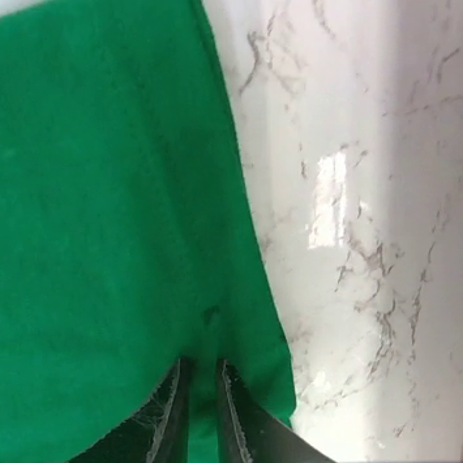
Compared with the fingertips, the green cloth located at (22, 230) sits off to the side by 0.045 meters to the left.
Measured along the approach axis, the fingertips are short of the green cloth by 0.019 meters.
